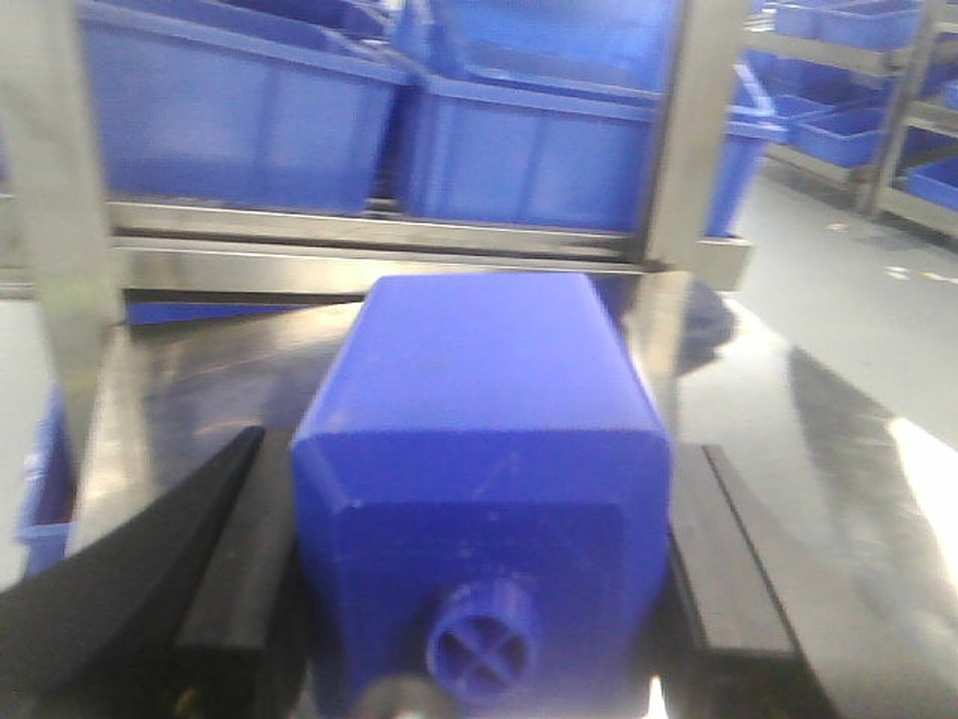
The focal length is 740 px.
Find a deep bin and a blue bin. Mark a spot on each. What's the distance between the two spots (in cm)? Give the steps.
Deep bin: pixel (484, 465), depth ≈ 8.1 cm
Blue bin: pixel (234, 105), depth ≈ 72.7 cm
Offset across the image ≈ 31.8 cm
Depth offset = 72.7 - 8.1 = 64.6 cm
Total distance = sqrt(offset across the image^2 + depth offset^2) = sqrt(31.8^2 + 64.6^2) = 72.0 cm
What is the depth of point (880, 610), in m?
0.41
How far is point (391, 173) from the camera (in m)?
0.86
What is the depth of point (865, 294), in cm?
256.1
